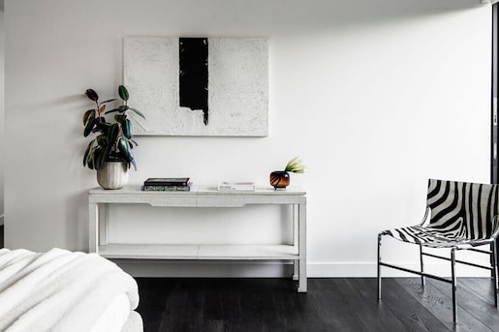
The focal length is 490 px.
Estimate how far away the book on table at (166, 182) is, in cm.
362.3
